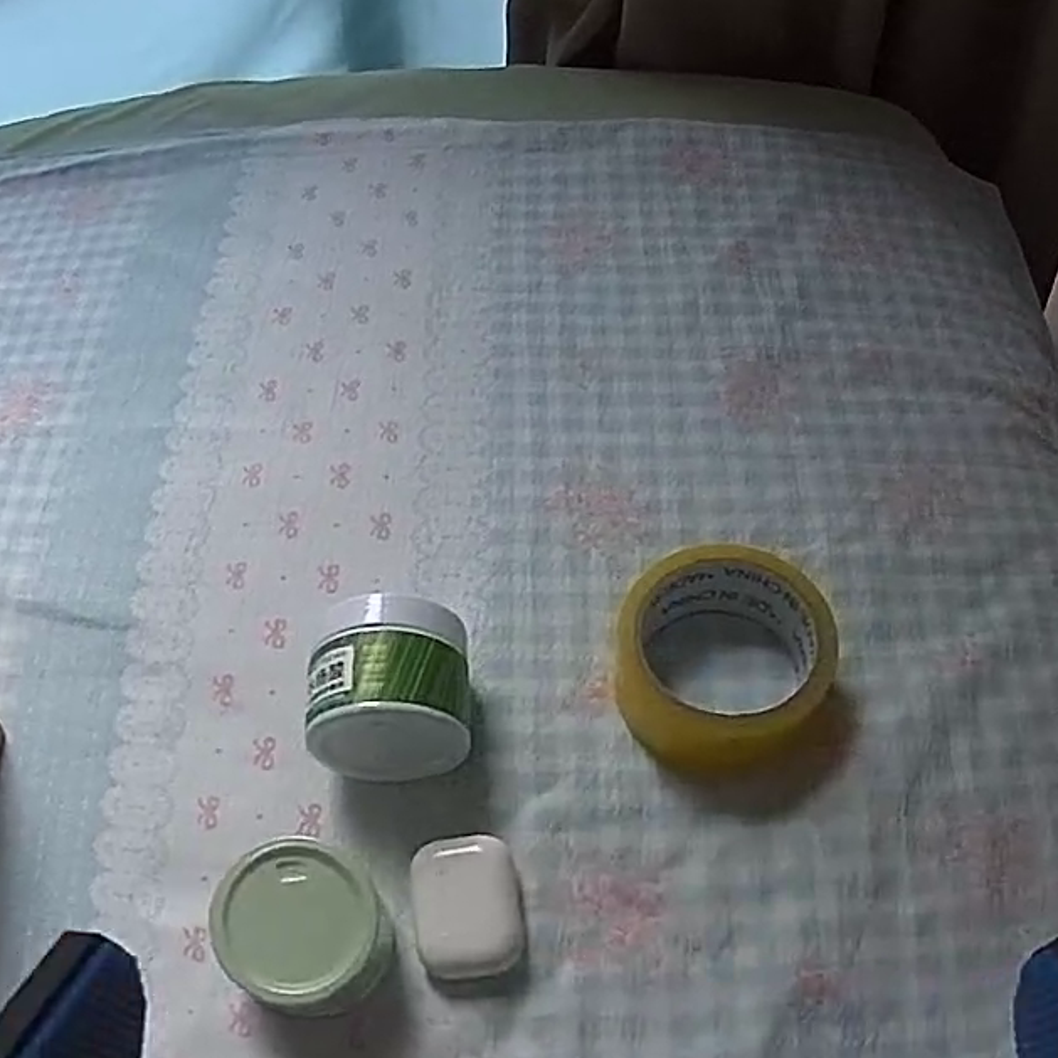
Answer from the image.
### Can I get the width of the small white case in inches? Leave out the unit.
1.7

### Compute the depth of the yellow tape roll in camera coordinates. I need it in inches. Leave out the unit.
18.1

### How much distance separates the camera from the small white case in inches? Leave out the unit.
16.1

